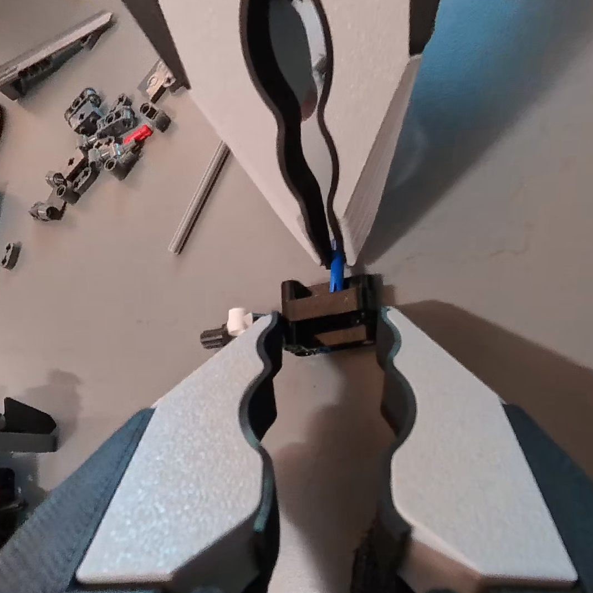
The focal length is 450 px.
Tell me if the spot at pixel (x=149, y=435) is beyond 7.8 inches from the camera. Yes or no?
No.
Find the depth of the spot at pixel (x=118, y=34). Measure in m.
Roughly 0.291 meters.
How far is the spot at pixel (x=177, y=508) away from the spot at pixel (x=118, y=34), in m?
Roughly 0.298 meters.
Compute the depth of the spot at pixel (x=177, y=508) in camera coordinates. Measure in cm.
Roughly 6.9 centimeters.
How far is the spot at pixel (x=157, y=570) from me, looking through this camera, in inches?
Roughly 2.3 inches.
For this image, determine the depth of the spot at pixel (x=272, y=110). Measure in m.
Roughly 0.127 meters.
